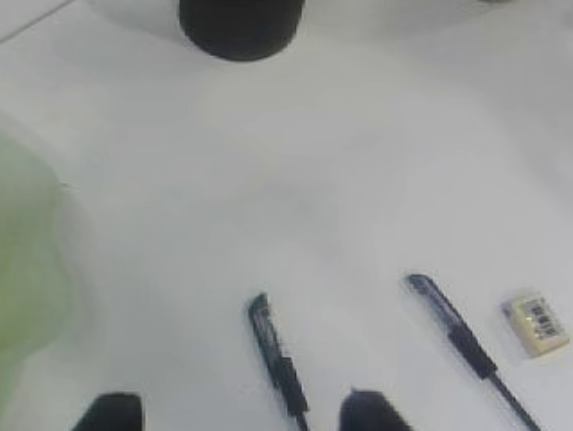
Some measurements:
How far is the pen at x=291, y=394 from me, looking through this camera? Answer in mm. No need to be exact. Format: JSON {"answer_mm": 450}
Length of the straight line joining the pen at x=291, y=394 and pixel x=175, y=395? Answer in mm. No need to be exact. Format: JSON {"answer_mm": 59}
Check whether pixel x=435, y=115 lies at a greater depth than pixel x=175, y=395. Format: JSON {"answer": true}
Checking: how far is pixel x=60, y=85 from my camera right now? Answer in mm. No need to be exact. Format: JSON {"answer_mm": 529}
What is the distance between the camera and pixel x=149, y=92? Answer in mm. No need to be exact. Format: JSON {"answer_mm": 538}
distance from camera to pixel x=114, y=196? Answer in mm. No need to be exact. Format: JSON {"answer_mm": 498}
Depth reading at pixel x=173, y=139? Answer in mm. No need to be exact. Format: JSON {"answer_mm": 523}
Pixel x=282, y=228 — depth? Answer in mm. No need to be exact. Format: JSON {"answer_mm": 506}
